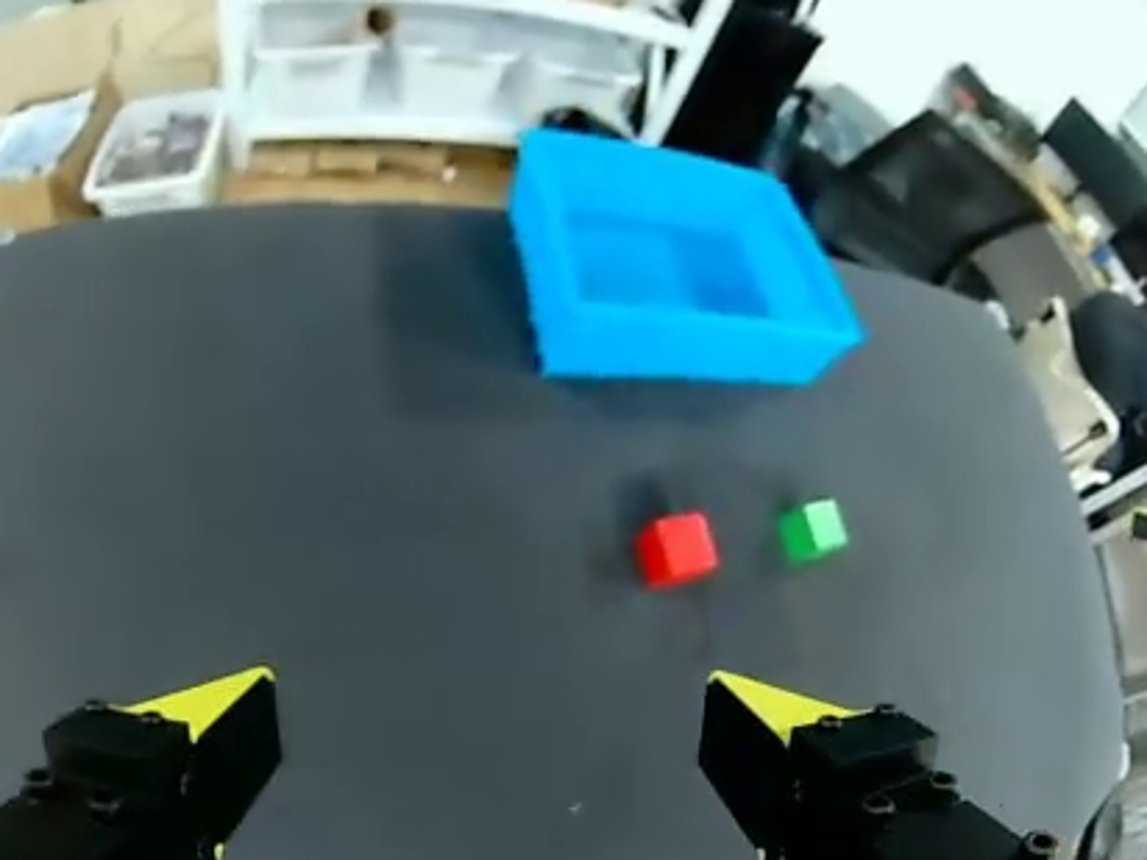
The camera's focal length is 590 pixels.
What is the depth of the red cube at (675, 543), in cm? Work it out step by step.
Actual size ≈ 3.5 cm
Opposite edges: (669, 517), (684, 582)
Size in pixels = √((684 - 669)² + (582 - 517)²) = 67 px
Depth = focal length · actual size / size in pixels = 590 · 3.5 / 67 = 30.8 cm
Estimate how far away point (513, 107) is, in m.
1.344
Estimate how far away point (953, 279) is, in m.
1.099
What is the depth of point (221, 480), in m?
0.281
